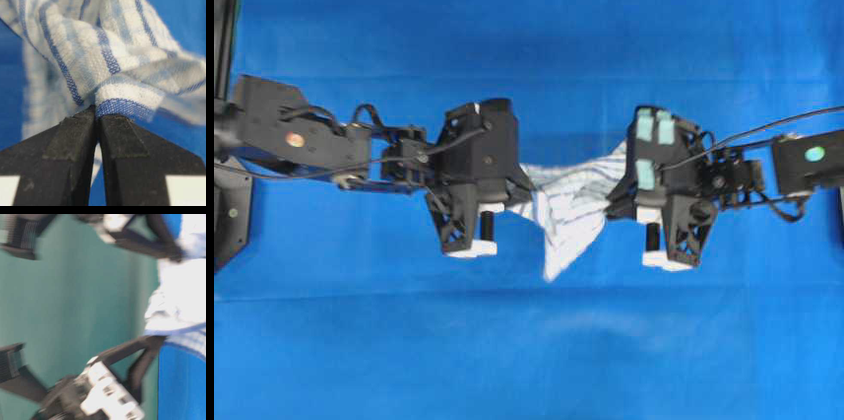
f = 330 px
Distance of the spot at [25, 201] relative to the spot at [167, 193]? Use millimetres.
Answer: approx. 33 millimeters
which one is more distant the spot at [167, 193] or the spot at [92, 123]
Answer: the spot at [92, 123]
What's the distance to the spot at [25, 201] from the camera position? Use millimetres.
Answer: approx. 75 millimeters
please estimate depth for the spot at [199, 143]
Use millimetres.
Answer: approx. 272 millimeters
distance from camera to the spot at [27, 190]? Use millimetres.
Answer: approx. 79 millimeters
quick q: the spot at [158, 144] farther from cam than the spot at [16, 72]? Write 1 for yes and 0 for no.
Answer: 0
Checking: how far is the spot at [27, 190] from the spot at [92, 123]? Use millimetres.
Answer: approx. 60 millimeters
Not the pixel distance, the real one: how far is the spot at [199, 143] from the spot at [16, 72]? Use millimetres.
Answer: approx. 164 millimeters
